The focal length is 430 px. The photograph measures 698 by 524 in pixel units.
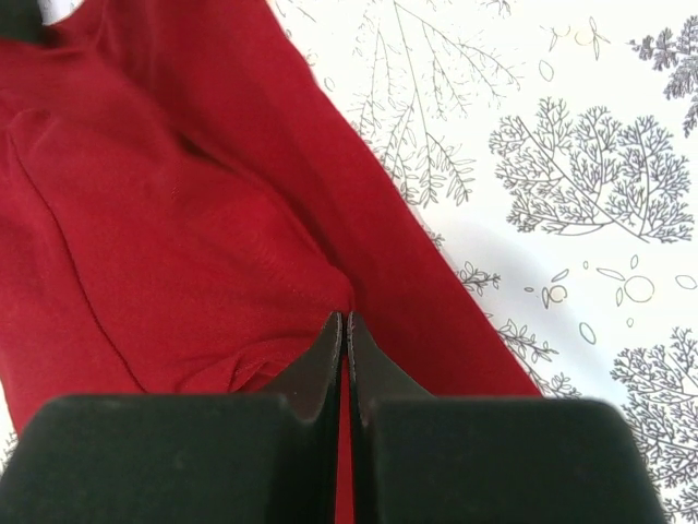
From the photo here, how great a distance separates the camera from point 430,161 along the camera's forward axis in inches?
6.84

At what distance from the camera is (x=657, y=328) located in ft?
0.468

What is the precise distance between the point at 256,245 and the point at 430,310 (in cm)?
7.3

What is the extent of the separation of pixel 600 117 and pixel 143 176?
19.3 centimetres

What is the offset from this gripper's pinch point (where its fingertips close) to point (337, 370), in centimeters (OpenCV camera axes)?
(-0.1, 0.4, -5.3)

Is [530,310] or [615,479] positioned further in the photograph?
[530,310]

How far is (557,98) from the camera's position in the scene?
0.526ft

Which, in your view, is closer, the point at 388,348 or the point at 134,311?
the point at 388,348

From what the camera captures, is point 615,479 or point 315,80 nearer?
point 615,479

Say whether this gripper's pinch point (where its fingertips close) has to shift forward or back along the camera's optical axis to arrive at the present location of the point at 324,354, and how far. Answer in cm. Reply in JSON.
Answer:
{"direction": "back", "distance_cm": 4.6}

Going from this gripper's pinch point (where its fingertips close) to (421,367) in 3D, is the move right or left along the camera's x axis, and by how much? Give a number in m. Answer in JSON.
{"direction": "right", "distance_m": 0.028}

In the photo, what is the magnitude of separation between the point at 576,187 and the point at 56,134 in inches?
9.69

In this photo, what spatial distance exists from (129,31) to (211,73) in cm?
5.4

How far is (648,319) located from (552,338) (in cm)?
3.1

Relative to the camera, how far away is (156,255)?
0.631 feet

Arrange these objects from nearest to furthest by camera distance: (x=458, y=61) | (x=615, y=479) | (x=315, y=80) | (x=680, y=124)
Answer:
(x=615, y=479)
(x=680, y=124)
(x=458, y=61)
(x=315, y=80)

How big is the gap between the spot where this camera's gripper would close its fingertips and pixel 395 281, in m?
0.028

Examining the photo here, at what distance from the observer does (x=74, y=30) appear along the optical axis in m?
0.232

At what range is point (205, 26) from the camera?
0.203 m

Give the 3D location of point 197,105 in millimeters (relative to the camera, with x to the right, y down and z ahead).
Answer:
(-71, -75, 199)

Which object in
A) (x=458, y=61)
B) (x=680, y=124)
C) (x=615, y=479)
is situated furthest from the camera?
(x=458, y=61)

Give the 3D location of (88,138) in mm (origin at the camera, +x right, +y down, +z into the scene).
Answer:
(-130, -64, 212)

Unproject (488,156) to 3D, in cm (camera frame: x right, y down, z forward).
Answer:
(5.4, -4.3, 16.6)

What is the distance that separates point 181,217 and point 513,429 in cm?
18.0

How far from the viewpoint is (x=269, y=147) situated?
0.187 metres

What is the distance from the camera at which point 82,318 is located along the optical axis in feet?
0.660

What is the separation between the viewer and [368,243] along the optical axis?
0.556 ft
